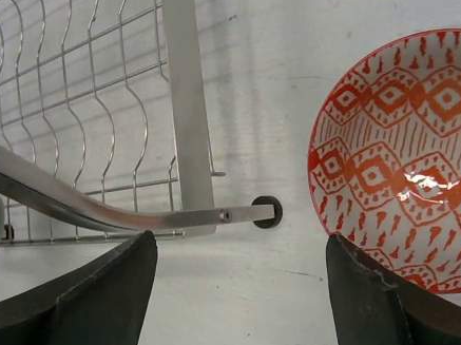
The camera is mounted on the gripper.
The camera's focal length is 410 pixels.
Looking down from my wrist, is the dish rack at column 59, row 43 off to my left?
=> yes
Looking down from my wrist, is the red-and-white patterned bowl at column 448, row 145 off to my left?
=> no
How far does the TCP still need to travel forward to reach the level of the dish rack at column 59, row 43 in inches?
=> 12.6 in
Report the distance the red-and-white patterned bowl at column 448, row 145 lies ahead of the fingertips along the gripper's heading. Use inches.
=> 3.2 in
